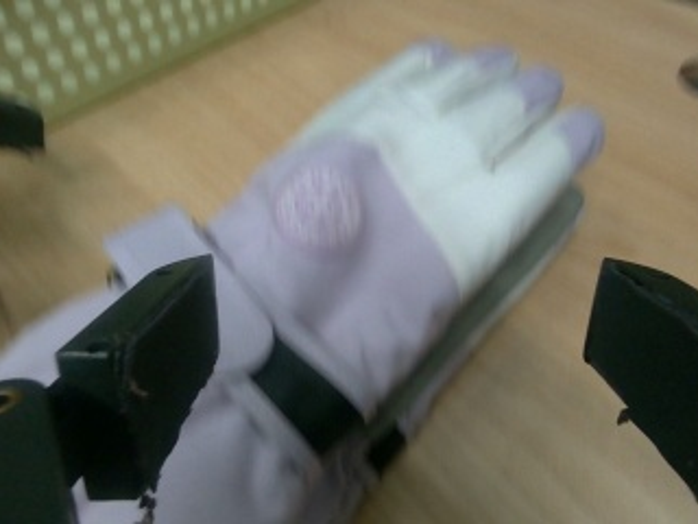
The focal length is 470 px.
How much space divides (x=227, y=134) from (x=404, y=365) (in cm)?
20.5

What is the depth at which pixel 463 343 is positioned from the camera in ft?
0.58

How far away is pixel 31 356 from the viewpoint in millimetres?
141

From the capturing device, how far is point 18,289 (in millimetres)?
228

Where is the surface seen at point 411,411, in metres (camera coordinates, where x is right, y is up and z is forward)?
(0.021, -0.051, 0.162)

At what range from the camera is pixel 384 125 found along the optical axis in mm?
173

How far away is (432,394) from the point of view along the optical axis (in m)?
0.17

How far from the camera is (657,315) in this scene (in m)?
0.08

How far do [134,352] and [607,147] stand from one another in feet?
0.90

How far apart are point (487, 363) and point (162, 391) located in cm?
14.8

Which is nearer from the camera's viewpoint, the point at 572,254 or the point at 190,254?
the point at 190,254

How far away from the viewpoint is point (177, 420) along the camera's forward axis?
79 millimetres

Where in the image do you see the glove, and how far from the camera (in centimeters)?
[374, 249], 14.8 centimeters

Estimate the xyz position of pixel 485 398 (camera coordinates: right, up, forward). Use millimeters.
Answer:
(54, -54, 185)

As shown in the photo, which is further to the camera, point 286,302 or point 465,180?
point 465,180

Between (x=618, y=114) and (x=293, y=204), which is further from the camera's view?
(x=618, y=114)

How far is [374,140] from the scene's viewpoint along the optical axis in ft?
0.55

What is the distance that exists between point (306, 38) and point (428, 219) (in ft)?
0.83
